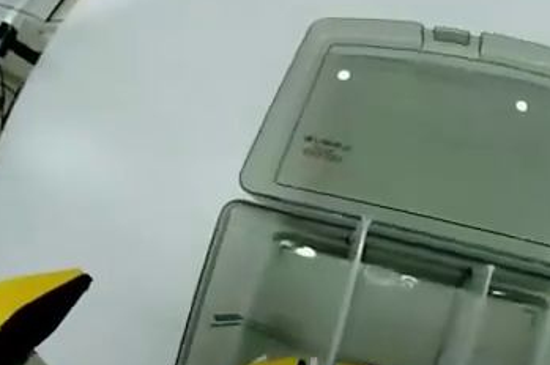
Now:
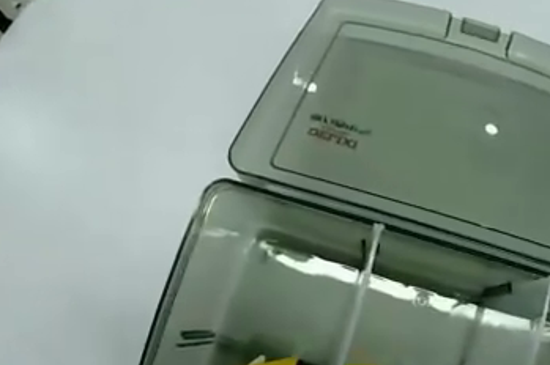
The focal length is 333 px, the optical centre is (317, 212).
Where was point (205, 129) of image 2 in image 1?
[225, 148]
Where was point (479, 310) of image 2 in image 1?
[456, 296]
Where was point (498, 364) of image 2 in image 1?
[481, 340]
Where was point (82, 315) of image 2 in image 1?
[134, 312]
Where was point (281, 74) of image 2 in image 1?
[279, 100]
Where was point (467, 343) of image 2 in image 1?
[447, 324]
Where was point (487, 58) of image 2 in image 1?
[462, 61]
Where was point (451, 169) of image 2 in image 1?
[423, 173]
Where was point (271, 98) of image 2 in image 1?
[272, 123]
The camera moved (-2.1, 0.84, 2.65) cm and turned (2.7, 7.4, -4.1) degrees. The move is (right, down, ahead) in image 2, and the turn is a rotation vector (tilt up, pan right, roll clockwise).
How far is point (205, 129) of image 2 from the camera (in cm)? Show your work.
In image 1: (225, 148)
Lens distortion: too large to triangulate
Depth: about 16.8 cm
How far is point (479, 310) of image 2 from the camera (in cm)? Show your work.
In image 1: (456, 296)
Lens distortion: too large to triangulate
Depth: about 12.1 cm
